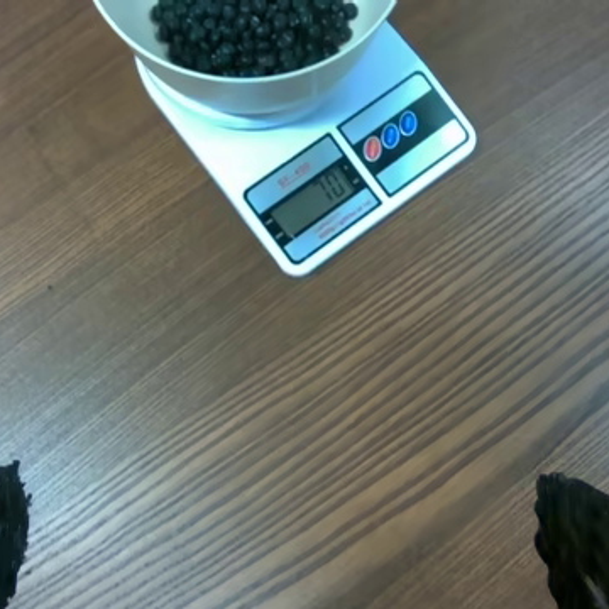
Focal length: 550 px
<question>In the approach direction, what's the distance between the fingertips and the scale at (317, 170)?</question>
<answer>26.6cm</answer>
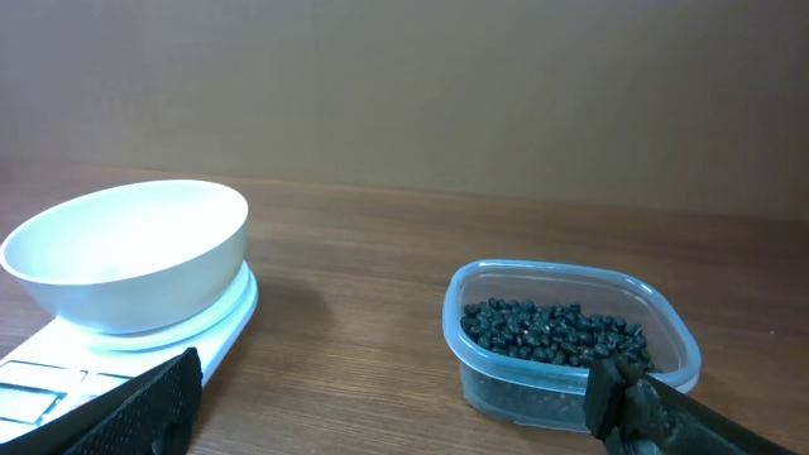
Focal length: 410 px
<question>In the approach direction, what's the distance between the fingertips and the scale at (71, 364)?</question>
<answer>15.2cm</answer>
